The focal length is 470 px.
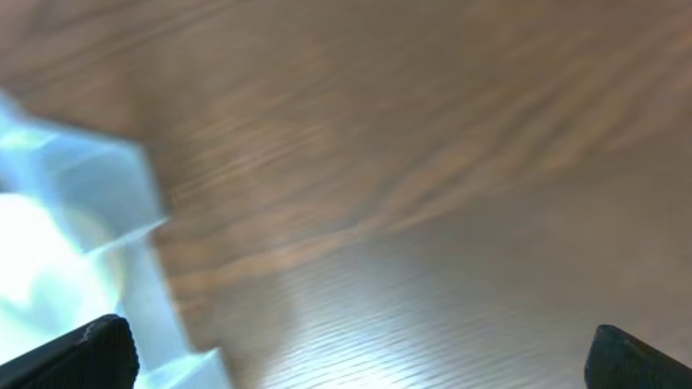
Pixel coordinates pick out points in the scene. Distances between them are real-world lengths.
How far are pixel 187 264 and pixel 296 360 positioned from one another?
108 millimetres

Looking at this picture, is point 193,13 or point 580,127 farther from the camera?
point 193,13

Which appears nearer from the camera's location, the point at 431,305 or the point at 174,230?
the point at 431,305

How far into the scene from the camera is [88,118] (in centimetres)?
35.9

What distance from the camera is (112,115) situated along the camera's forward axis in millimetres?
356

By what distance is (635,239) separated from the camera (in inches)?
12.16

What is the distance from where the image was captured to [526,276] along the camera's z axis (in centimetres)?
32.1

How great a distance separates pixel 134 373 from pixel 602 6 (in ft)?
1.091

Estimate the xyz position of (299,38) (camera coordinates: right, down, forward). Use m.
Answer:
(-0.033, -0.110, 0.331)

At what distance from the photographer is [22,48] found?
1.191 ft

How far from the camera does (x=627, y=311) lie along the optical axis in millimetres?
313

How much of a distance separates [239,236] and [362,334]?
0.114 m

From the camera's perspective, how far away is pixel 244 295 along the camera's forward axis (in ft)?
1.156

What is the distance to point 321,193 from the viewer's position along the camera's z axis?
33.8 cm

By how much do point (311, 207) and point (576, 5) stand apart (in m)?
0.224

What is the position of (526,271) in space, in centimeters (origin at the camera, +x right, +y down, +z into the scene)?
(12.3, 5.3, 32.1)

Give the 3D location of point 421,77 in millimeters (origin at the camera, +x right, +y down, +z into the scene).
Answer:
(52, -80, 321)

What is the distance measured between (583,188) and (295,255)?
0.668 feet

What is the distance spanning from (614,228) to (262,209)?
0.792ft

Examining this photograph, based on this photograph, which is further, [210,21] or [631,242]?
[210,21]

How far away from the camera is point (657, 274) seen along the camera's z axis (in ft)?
1.012
